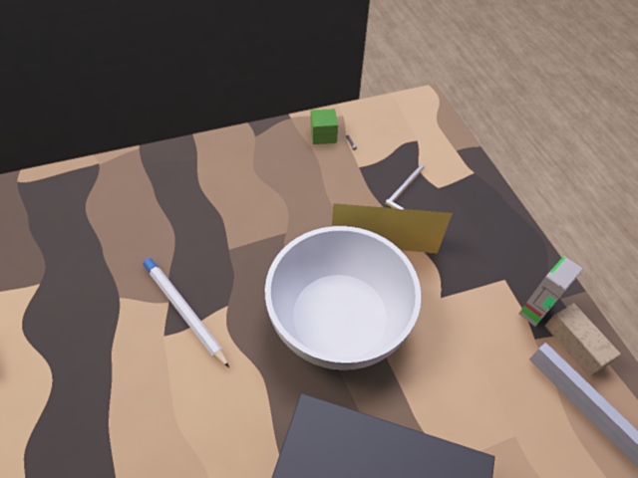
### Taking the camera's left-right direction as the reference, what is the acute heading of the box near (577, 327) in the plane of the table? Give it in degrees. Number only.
62

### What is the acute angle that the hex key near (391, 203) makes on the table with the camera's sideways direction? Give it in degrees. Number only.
52

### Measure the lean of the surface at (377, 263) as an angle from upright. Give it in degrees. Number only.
22

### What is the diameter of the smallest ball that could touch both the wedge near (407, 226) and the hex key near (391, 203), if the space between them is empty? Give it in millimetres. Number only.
19

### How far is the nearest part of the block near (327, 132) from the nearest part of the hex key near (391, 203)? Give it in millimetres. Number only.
92

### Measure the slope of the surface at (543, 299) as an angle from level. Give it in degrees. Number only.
90

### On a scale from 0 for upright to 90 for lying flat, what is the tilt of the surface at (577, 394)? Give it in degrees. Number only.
1

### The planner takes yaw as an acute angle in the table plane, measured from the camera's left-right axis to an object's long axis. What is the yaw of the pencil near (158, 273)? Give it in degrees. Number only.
50

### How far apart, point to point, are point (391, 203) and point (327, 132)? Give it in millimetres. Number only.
111

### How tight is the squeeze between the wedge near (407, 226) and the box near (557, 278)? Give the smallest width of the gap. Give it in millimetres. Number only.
91

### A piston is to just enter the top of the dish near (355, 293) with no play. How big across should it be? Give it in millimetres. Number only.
117

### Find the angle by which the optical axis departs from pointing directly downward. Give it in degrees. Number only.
35

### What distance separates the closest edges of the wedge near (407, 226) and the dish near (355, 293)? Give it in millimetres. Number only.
15

